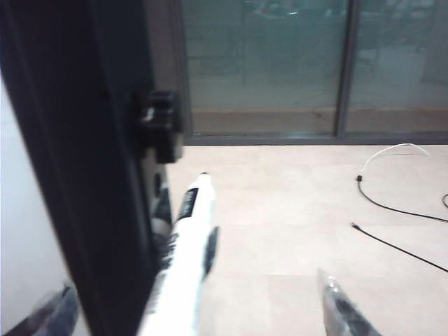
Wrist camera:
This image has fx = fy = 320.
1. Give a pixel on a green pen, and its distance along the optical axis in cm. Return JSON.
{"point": null, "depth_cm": null}
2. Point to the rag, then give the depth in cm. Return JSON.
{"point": null, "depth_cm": null}
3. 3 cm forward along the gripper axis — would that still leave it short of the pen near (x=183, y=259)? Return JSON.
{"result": false}
